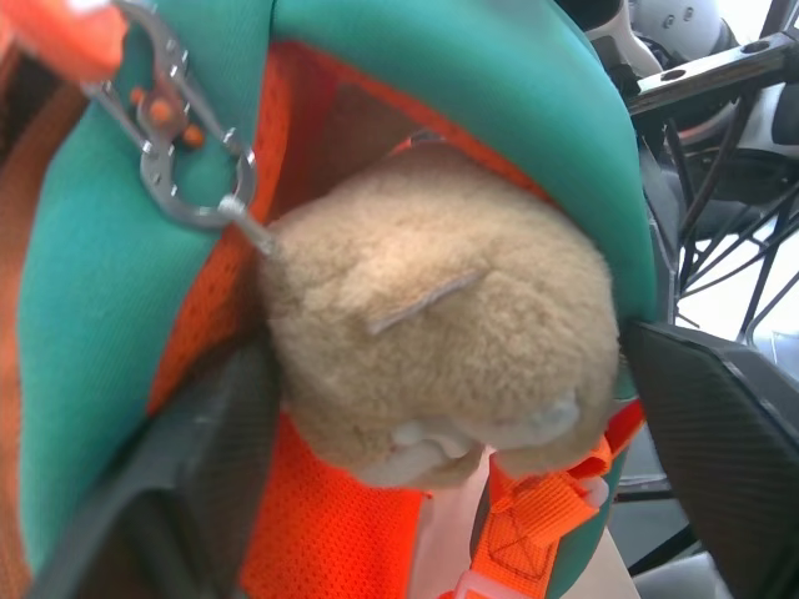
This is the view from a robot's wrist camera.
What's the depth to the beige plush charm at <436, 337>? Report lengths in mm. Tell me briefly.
The beige plush charm at <436, 337> has a depth from the camera of 71 millimetres.
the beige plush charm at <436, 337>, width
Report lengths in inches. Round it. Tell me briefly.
For the beige plush charm at <436, 337>, the width is 2 inches.
